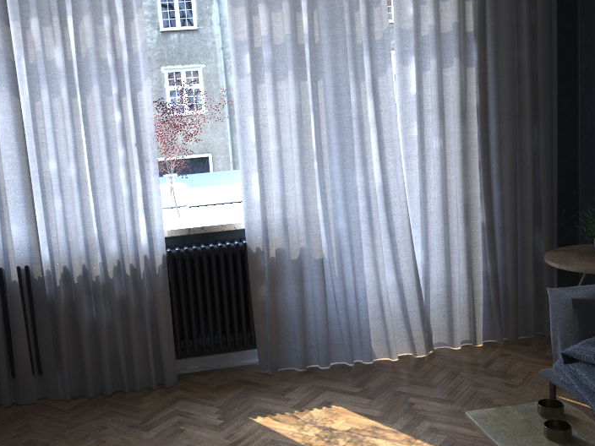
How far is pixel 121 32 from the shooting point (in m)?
3.74

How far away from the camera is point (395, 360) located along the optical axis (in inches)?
167

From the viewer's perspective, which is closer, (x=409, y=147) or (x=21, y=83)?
(x=21, y=83)

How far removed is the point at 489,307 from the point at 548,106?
46.6 inches

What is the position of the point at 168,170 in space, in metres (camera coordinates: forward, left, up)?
(4.10, 0.71, 0.29)

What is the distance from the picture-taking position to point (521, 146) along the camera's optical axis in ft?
14.1

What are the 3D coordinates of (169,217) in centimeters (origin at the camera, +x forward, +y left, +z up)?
(407, 70, 3)

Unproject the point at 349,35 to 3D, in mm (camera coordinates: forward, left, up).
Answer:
(3972, -272, 986)

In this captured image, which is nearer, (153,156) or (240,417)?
(240,417)

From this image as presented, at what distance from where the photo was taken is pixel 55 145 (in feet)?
12.1

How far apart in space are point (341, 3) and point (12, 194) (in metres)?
1.96

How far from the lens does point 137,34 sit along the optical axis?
3.72 metres

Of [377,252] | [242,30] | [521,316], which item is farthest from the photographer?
[521,316]

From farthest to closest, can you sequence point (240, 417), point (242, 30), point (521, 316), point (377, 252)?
1. point (521, 316)
2. point (377, 252)
3. point (242, 30)
4. point (240, 417)

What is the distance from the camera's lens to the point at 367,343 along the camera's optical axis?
420 centimetres

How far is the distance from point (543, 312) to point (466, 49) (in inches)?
63.0

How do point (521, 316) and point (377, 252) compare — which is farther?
point (521, 316)

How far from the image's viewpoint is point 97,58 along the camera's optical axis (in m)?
3.70

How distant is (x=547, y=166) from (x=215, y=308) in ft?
6.64

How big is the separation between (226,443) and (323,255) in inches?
48.3

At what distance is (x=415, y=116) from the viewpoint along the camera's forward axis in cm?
414

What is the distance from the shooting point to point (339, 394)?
3811mm

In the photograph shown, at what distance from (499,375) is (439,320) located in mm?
531
